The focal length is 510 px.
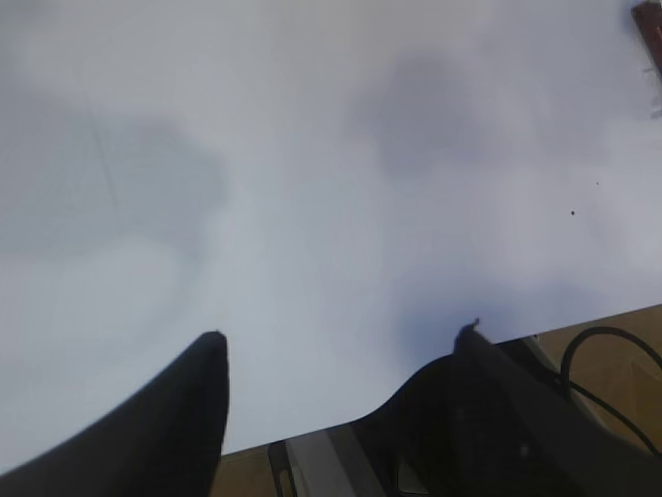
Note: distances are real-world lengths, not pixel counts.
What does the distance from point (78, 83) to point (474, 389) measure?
24.8cm

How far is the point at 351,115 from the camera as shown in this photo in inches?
11.39

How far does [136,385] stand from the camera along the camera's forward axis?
281 millimetres

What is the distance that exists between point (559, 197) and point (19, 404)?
0.33 m

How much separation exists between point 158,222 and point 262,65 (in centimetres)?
10.1

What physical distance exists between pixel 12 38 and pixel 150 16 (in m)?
0.07

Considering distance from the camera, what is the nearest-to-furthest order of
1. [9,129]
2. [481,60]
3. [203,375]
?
[203,375] → [9,129] → [481,60]

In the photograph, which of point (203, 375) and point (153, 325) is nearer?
point (203, 375)

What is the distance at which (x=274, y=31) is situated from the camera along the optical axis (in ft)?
0.91

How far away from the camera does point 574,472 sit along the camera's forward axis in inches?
2.61

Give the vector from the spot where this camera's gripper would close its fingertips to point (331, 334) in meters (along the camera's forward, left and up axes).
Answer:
(0.178, 0.002, -0.029)

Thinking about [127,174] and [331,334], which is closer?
[127,174]

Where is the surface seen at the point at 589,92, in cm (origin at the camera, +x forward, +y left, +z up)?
(31.5, -15.8, 8.5)

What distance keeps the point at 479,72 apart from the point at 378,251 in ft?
0.40

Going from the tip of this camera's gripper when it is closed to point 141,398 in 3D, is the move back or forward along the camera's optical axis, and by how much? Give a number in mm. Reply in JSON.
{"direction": "back", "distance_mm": 32}

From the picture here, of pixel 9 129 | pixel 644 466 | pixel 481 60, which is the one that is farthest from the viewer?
pixel 481 60

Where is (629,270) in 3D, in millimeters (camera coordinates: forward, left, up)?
(331, -192, -25)

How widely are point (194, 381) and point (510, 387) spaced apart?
57 millimetres

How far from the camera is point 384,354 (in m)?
0.31

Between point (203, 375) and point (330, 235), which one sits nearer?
point (203, 375)

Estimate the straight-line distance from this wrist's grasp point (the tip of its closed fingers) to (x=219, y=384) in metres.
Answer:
0.03

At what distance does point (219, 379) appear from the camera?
111 millimetres

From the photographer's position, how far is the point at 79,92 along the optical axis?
0.26 meters

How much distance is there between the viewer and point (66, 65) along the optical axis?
260 mm

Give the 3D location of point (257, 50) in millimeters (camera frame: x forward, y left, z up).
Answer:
(277, 40, 98)

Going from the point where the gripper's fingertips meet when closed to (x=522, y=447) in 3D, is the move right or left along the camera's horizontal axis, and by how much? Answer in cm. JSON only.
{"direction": "right", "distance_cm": 2.8}

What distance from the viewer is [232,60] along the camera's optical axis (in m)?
0.28
